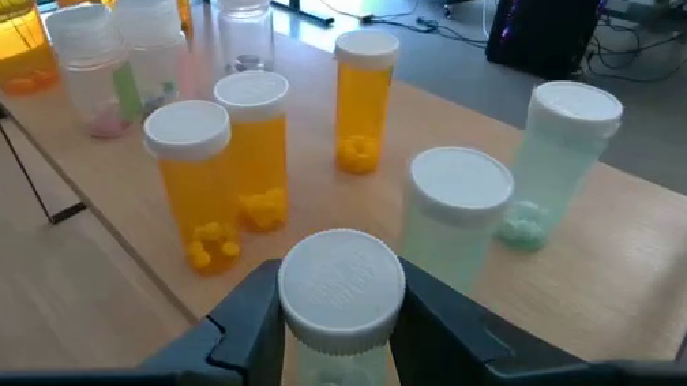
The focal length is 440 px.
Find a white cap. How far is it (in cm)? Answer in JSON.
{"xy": [340, 270], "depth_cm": 9.0}
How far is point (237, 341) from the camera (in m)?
0.066
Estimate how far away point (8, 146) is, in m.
0.488
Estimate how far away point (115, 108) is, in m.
0.236
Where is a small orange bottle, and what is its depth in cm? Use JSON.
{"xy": [186, 127], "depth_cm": 13.3}
